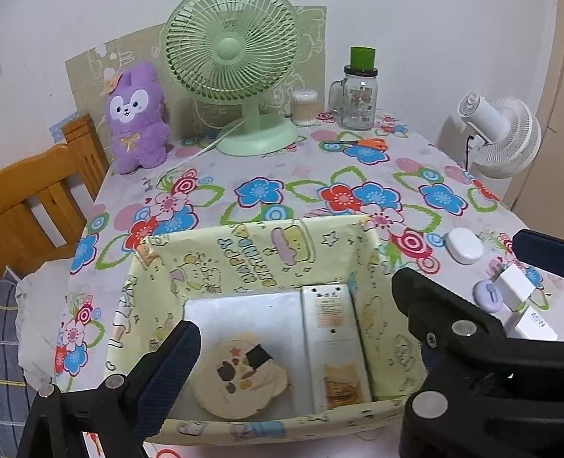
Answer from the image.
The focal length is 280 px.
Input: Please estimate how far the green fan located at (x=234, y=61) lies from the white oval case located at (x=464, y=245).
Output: around 40.4cm
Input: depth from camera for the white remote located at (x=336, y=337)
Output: around 21.4cm
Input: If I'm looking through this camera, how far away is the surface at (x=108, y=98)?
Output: around 45.1cm
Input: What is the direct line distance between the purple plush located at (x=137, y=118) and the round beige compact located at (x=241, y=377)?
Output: around 49.1cm
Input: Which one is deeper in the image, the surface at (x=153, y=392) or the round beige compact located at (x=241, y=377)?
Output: the round beige compact located at (x=241, y=377)
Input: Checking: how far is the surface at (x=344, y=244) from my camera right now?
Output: around 23.3cm
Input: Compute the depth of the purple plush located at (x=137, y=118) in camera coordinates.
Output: around 45.8cm
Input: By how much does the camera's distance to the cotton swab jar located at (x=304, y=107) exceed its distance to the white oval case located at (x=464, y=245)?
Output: around 28.5cm
